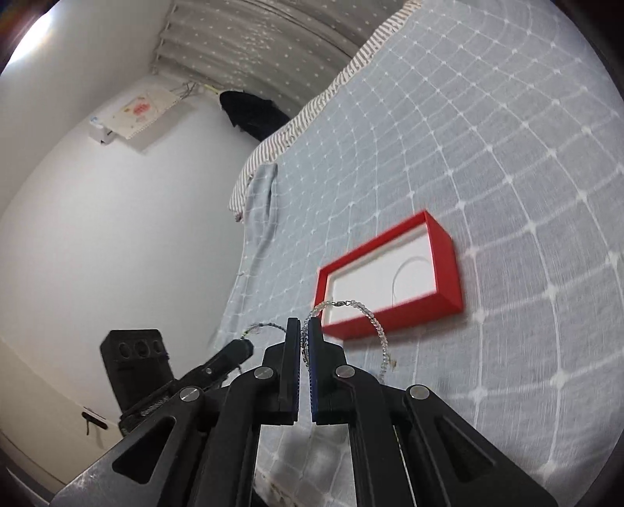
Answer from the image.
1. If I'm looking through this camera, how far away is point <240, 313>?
812 millimeters
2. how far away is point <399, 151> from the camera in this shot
426 millimeters
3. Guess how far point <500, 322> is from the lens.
148 millimeters
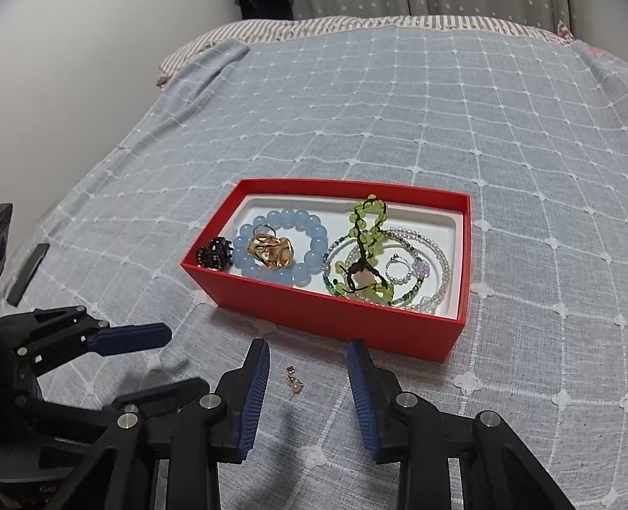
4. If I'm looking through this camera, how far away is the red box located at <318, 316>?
161 millimeters
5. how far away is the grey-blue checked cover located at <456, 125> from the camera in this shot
362 millimeters
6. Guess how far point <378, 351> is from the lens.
171 millimeters
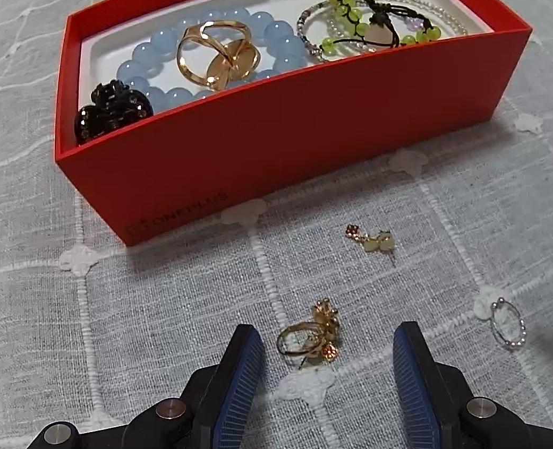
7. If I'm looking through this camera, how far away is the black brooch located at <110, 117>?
111 millimeters
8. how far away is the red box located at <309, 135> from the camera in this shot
135 millimeters
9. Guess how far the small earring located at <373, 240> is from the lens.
141 millimeters
